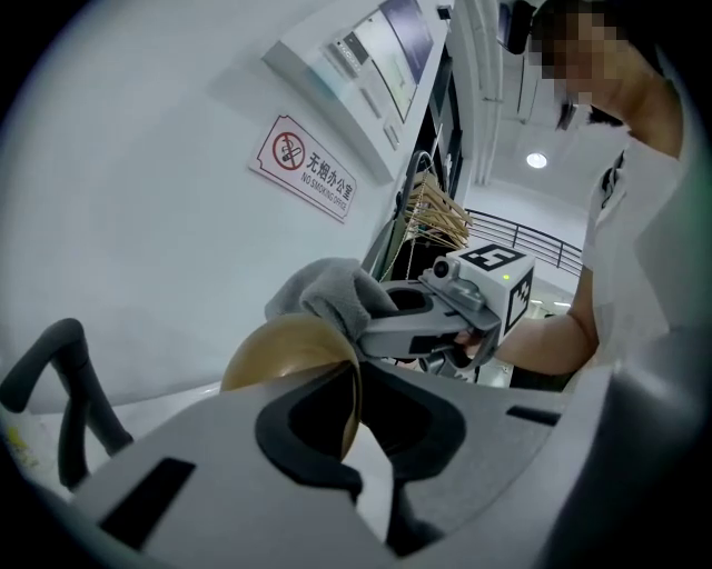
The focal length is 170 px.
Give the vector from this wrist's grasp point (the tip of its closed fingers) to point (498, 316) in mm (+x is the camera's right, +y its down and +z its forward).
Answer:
(110, -25, 2)

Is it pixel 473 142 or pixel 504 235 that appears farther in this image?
pixel 504 235

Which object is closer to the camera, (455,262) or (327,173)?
(455,262)

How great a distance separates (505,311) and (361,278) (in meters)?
0.120

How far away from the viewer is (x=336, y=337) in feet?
0.370

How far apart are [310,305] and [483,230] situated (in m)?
5.618

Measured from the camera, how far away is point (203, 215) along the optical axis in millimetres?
171

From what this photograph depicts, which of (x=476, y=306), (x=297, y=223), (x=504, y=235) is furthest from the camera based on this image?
(x=504, y=235)

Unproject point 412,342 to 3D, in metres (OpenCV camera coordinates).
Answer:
(0.043, 0.046, 0.118)

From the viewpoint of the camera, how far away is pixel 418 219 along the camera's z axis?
0.686m

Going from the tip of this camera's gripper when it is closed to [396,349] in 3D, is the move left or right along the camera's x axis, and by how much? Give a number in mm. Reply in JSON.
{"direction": "right", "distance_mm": 24}

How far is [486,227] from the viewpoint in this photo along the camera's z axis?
3.964 meters

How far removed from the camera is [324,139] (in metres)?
0.271

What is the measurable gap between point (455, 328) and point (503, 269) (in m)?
0.068

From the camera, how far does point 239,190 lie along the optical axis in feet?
0.656

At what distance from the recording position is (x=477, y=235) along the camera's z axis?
414.4cm

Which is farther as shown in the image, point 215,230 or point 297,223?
point 297,223

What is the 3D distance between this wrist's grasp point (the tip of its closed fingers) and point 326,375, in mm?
36

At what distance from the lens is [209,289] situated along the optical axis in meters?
0.210

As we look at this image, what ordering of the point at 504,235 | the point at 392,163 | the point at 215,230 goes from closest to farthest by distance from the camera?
1. the point at 215,230
2. the point at 392,163
3. the point at 504,235

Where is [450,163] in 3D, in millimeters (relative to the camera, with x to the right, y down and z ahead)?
(1435, -1781, 2029)

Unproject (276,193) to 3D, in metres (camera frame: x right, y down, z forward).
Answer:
(-0.132, -0.149, 0.250)

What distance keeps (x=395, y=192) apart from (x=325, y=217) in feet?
0.945

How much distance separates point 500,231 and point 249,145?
566.0cm

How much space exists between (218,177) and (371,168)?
0.373 m

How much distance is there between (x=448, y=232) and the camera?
2.251ft

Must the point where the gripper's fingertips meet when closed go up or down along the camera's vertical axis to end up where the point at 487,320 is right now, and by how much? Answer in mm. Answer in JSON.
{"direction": "up", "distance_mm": 22}
